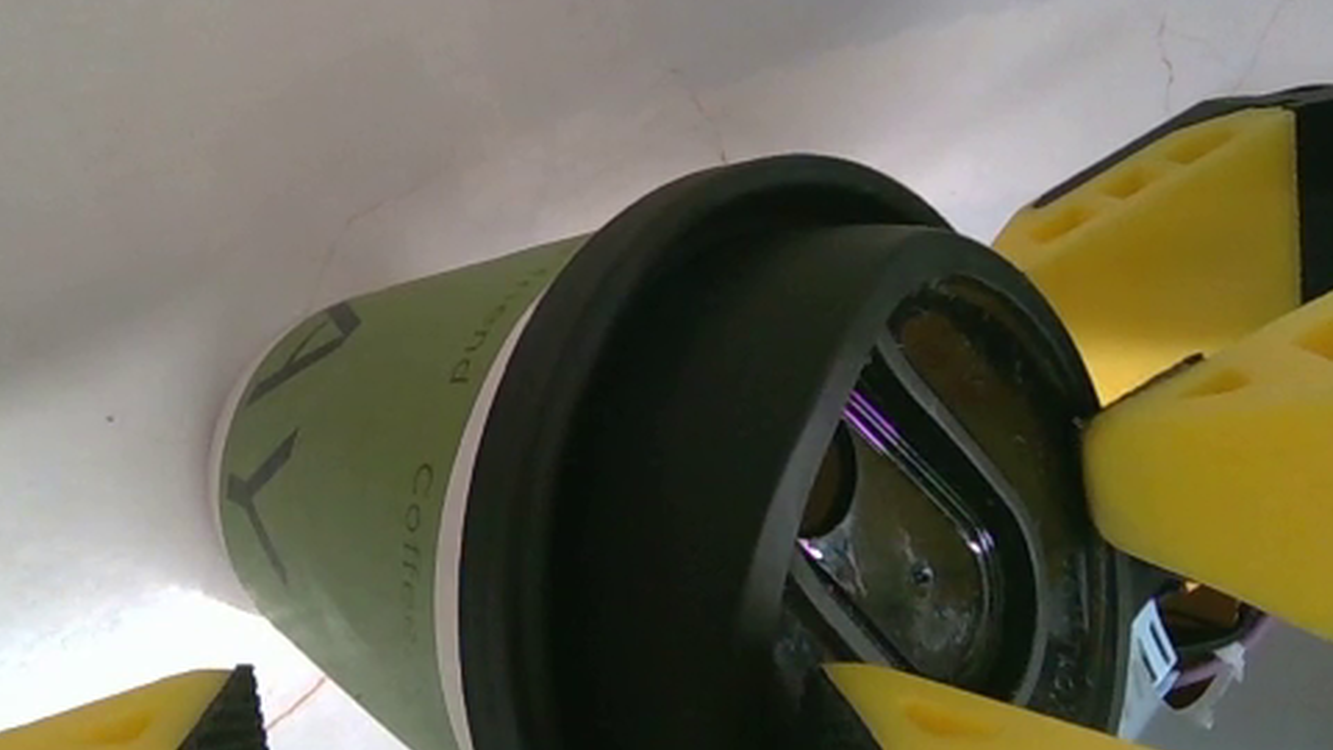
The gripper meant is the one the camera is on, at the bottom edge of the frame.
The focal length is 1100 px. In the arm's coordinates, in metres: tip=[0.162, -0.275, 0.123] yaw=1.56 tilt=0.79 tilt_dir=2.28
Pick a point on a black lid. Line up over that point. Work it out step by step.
Black lid: pixel (728, 540)
Spot straight below the gripper: (525, 721)
Gap right in the image ≈ 0.010 m
Gap up in the image ≈ 0.016 m
Image right, in the arm's axes = (cos(yaw), sin(yaw)) = (cos(1.56), sin(1.56)) = (0.011, 1.000)
Image up, in the arm's axes = (-sin(yaw), cos(yaw)) = (-1.000, 0.011)
Move = gap right × image right + gap up × image up = 0.010 × (0.011, 1.000) + 0.016 × (-1.000, 0.011) = (-0.016, 0.010) m
New position = tip + move = (0.162, -0.275) + (-0.016, 0.010) = (0.146, -0.265) m
Distance to move = √((-0.016)² + 0.010²) = 0.019 m
Lined up before the move (within 0.02 m)? 0.019 < 0.02, so yes
